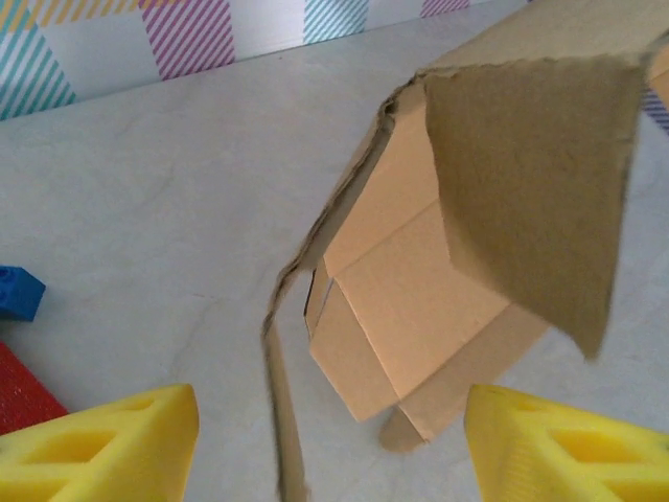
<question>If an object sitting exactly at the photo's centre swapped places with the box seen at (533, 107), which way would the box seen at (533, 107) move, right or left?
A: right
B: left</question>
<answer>B</answer>
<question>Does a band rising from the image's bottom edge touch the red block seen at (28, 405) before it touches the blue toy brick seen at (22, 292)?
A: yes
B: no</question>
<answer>A</answer>
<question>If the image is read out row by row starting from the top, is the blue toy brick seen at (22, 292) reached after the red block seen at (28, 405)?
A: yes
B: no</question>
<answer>B</answer>
